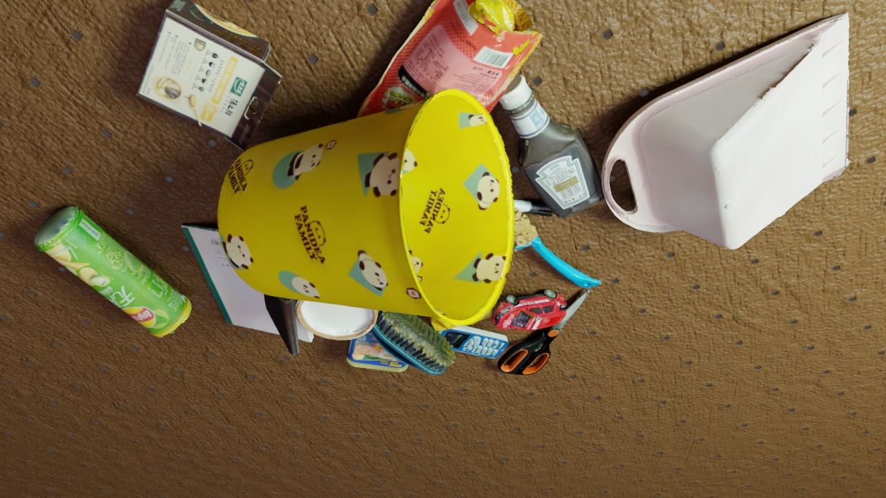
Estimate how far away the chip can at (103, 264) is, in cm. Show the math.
Edges: (47, 218), (177, 327)
Physical size parallel to the image plane ≈ 23.6 cm
Size in the image = √((177 - 47)² + (327 - 218)²) = 170 px
Focal length ≈ 640 px
Depth = focal length × physical size / size in the image = 640 × 23.6 / 170 = 88.8 cm
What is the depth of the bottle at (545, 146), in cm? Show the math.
Edges: (512, 80), (586, 209)
Physical size parallel to the image plane ≈ 17.6 cm
Size in the image = √((586 - 512)² + (209 - 80)²) = 149 px
Depth = focal length × physical size / size in the image = 640 × 17.6 / 149 = 75.6 cm
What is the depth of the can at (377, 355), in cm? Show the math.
Edges: (346, 358), (408, 366)
Physical size parallel to the image plane ≈ 9.8 cm
Size in the image = √((408 - 346)² + (366 - 358)²) = 63 px
Depth = focal length × physical size / size in the image = 640 × 9.8 / 63 = 99.6 cm
